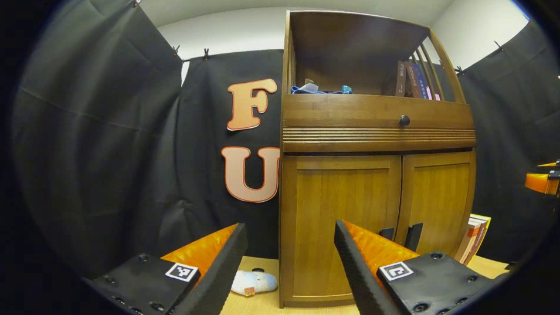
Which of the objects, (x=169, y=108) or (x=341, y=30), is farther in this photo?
(x=169, y=108)

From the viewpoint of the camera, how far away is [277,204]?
3.039ft

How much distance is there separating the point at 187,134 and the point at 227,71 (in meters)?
0.493

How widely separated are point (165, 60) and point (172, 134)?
18.60 inches

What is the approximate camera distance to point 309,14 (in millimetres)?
496

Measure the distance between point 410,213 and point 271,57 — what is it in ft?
3.660

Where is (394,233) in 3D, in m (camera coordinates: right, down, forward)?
(0.270, 0.216, 0.358)

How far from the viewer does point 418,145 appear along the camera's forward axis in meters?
0.356

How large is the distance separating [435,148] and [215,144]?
0.957 meters

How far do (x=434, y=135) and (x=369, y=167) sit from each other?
205mm

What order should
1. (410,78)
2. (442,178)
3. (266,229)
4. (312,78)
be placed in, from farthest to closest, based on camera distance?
(266,229) → (312,78) → (410,78) → (442,178)

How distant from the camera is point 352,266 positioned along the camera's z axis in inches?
3.60

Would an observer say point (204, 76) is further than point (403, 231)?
Yes

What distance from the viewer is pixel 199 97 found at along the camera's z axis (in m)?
0.987

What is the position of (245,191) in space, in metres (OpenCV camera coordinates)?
(-0.176, 0.199, 0.932)

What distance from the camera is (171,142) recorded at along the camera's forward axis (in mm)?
860

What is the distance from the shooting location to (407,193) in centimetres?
35.6

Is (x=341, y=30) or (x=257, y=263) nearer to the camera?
(x=341, y=30)

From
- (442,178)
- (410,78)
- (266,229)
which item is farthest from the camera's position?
(266,229)

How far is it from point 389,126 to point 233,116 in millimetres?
782

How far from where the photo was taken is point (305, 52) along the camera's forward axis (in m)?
0.734

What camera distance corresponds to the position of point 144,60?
58.0 centimetres

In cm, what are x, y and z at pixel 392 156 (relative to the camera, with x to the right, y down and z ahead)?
(25.5, 0.3, 37.4)
